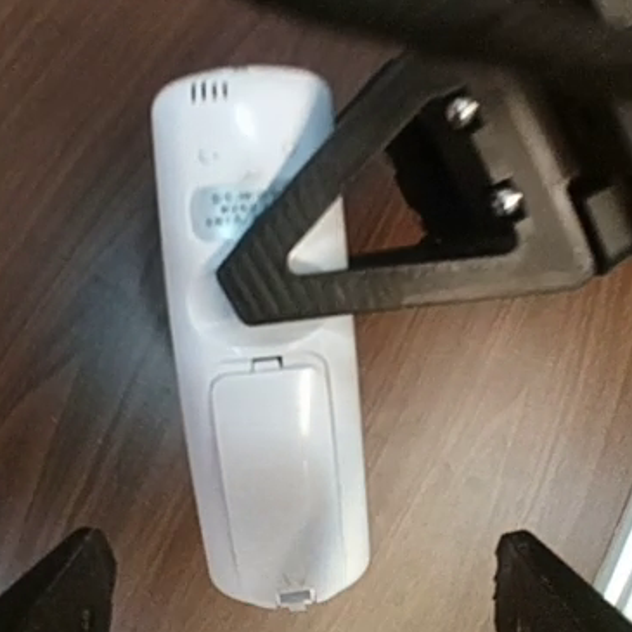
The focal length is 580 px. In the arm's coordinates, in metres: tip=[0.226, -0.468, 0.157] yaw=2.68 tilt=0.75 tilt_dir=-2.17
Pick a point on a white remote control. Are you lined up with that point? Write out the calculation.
White remote control: at (269, 393)
Going straight down, the gripper lands at: (283, 534)
Gap right in the picture ≈ -0.004 m
Gap up in the picture ≈ 0.034 m
Picture right, in the arm's axes = (cos(yaw), sin(yaw)) = (cos(2.68), sin(2.68)) = (-0.895, 0.445)
Picture up, in the arm's axes = (-sin(yaw), cos(yaw)) = (-0.445, -0.895)
Move = gap right × picture right + gap up × picture up = -0.004 × (-0.895, 0.445) + 0.034 × (-0.445, -0.895) = (-0.012, -0.032) m
Target = tip + move = (0.226, -0.468) + (-0.012, -0.032) = (0.214, -0.500) m
Length of the move = √((-0.012)² + (-0.032)²) = 0.034 m
Lined up (within 0.02 m)? 0.034 ≥ 0.02, so no
